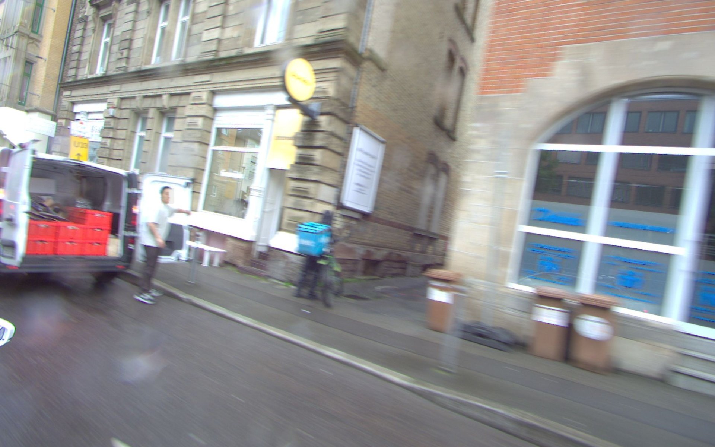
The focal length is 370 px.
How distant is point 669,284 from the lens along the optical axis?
485 cm

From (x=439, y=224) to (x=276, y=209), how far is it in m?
6.70

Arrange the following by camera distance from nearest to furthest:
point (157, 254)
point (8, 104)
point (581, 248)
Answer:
point (581, 248) < point (157, 254) < point (8, 104)

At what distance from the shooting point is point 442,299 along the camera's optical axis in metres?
5.59

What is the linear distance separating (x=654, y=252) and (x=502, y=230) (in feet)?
6.34

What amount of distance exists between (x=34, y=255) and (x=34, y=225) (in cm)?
43

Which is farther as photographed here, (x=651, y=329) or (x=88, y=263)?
(x=88, y=263)

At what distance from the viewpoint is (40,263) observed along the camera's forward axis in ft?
16.8

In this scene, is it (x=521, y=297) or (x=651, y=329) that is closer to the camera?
(x=651, y=329)

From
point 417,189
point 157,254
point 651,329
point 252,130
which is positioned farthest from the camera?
point 417,189

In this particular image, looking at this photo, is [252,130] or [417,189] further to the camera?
[417,189]

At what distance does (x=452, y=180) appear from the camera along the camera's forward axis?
14.1 meters

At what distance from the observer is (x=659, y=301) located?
16.0 feet

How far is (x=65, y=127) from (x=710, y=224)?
70.3 ft

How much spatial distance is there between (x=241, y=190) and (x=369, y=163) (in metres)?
4.70

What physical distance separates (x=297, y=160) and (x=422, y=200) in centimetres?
543

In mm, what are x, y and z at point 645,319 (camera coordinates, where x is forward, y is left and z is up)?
(4772, -3716, -1068)

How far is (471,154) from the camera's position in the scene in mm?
6129

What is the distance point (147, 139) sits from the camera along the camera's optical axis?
11768mm

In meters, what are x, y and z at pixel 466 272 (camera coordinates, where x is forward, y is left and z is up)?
(6.01, -1.76, -0.62)

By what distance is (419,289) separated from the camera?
9.86 m

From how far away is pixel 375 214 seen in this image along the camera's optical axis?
973cm

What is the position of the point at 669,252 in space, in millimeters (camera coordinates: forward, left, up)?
(4856, -4106, -245)
